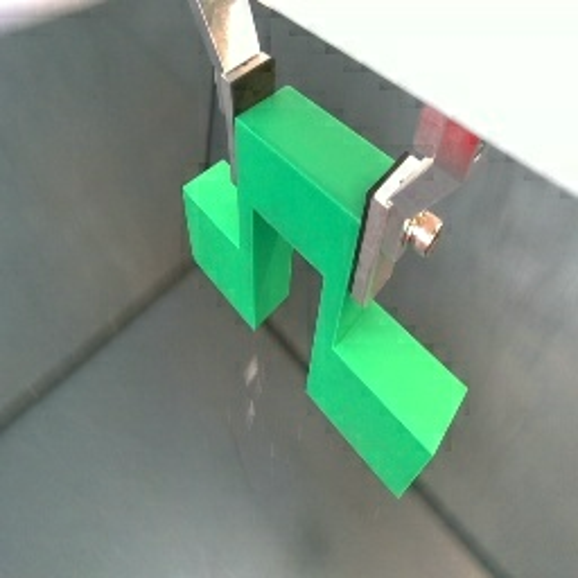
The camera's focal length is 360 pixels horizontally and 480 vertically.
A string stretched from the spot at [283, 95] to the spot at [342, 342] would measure 3.5 inches.
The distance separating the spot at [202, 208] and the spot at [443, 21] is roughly 6.3 inches.
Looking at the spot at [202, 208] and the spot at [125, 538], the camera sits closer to the spot at [202, 208].
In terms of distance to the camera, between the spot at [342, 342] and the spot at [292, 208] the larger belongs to the spot at [342, 342].
